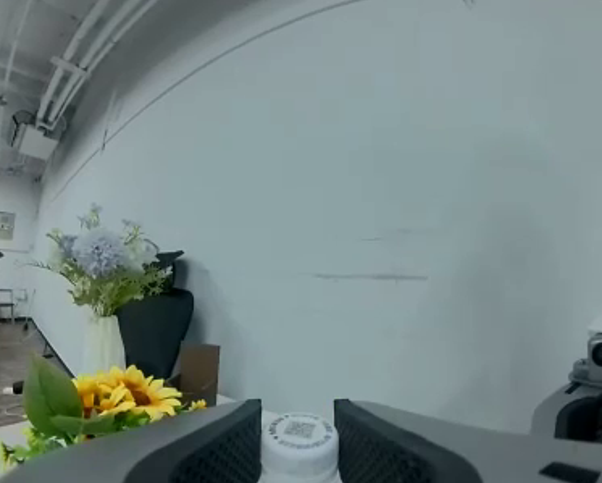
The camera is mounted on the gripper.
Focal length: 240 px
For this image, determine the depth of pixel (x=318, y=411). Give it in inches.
Its depth is about 23.0 in.
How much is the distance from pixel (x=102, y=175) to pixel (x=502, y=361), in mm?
Close to 2499 mm.
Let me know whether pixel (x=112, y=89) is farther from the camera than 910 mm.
yes
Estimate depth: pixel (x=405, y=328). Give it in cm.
It's roughly 53.7 cm from the lens.
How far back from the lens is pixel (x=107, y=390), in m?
It's roughly 0.175 m from the lens.
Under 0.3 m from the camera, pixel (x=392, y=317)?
no
